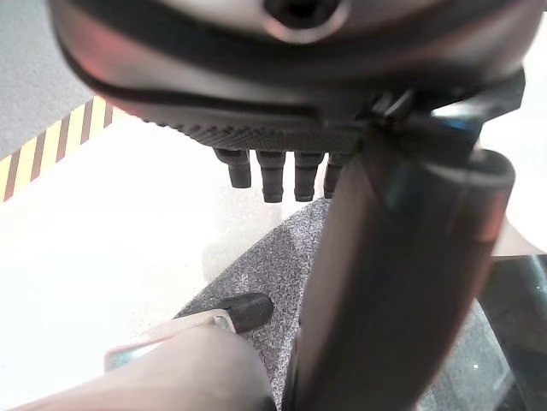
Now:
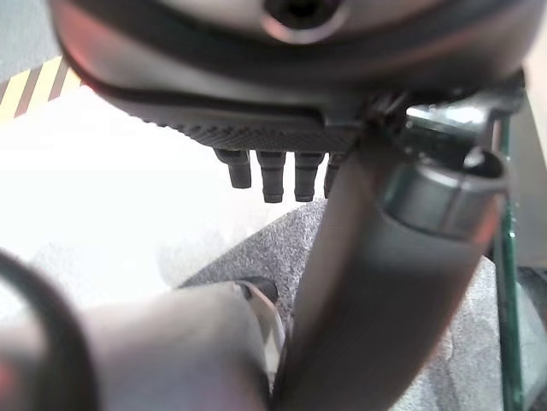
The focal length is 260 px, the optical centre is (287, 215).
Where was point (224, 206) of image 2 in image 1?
[216, 231]
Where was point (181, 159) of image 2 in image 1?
[174, 196]
